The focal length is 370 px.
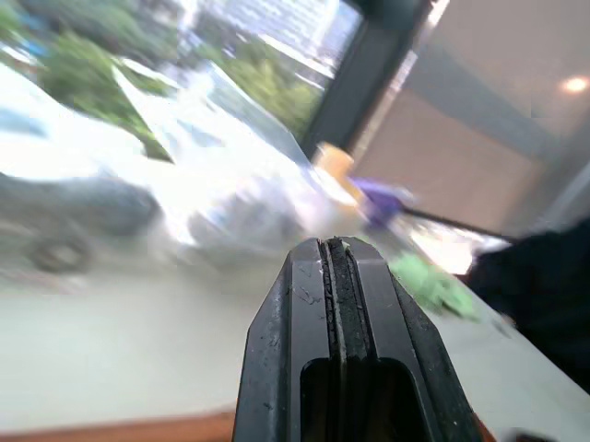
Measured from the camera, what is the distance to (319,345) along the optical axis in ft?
0.20

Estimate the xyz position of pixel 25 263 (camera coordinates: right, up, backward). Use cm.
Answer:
(-19.5, -3.0, -25.8)

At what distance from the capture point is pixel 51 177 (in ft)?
0.87

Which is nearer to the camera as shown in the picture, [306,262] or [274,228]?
[306,262]

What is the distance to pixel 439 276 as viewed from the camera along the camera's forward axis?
1.733 feet

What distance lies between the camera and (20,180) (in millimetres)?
252

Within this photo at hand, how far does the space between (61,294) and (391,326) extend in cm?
26.3

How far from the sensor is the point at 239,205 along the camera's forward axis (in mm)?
334

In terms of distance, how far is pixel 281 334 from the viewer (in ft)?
0.21

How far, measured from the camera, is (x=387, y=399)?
0.06 metres

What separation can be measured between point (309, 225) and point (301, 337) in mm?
317

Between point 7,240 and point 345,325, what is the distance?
27.5 centimetres

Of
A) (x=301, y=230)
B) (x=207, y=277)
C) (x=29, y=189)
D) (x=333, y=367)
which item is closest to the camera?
(x=333, y=367)

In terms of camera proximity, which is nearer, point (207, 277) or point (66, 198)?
point (66, 198)

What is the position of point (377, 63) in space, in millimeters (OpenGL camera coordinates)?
(197, 384, -864)

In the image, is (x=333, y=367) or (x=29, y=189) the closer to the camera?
(x=333, y=367)

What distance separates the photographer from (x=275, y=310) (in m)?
0.07

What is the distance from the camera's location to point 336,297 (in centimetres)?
7.0

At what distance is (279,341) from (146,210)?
268mm

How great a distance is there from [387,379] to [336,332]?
11 millimetres

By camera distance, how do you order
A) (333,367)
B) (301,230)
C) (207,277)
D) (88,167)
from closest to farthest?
(333,367), (88,167), (207,277), (301,230)

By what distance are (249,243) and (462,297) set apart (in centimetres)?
36.0

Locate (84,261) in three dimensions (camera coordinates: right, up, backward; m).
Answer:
(-0.160, -0.029, -0.273)
